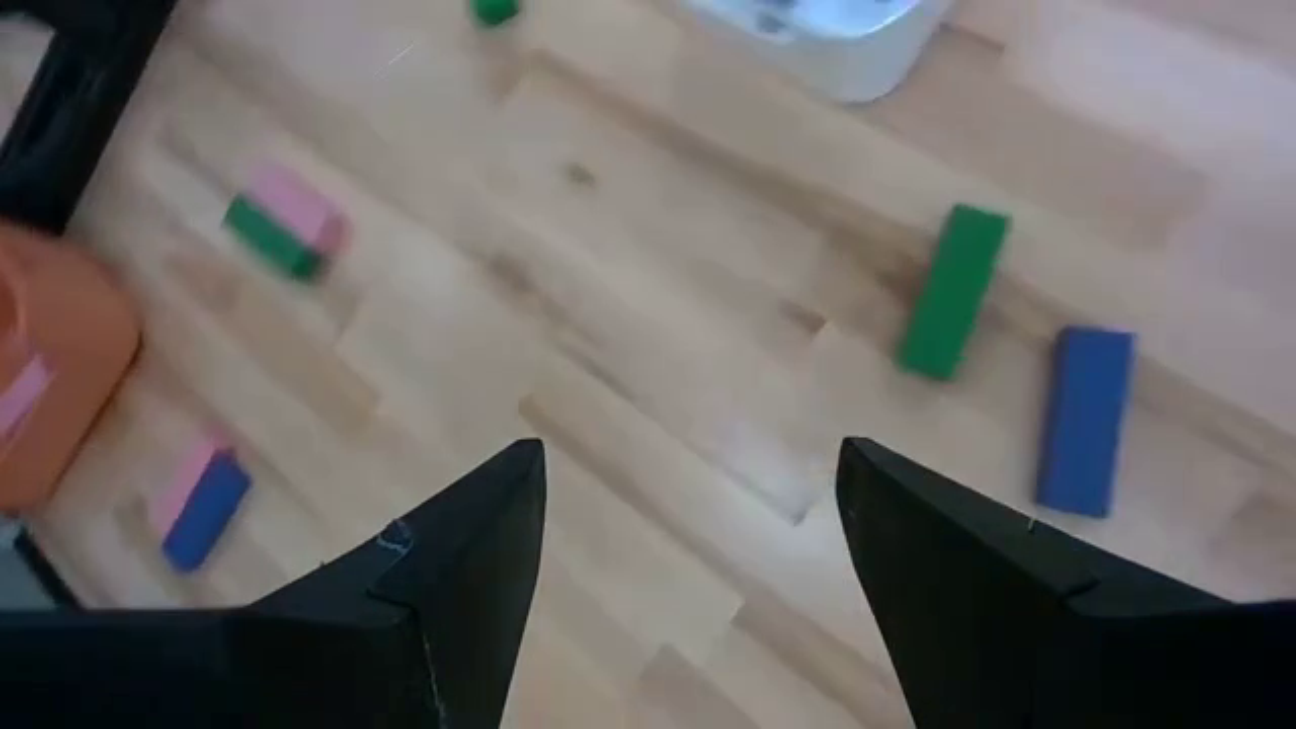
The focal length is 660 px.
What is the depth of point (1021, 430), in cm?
27.9
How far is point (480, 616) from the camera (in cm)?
7.4
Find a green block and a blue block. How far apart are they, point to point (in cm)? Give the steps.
Green block: pixel (952, 290), depth ≈ 27.9 cm
Blue block: pixel (1086, 422), depth ≈ 25.9 cm
Offset in the image plane ≈ 7.0 cm
Depth offset = 27.9 − 25.9 = 2.0 cm
Distance = √(offset in the image plane² + depth offset²) = √(7.0² + 2.0²) = 7.3 cm
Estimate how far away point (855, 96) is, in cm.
30.2
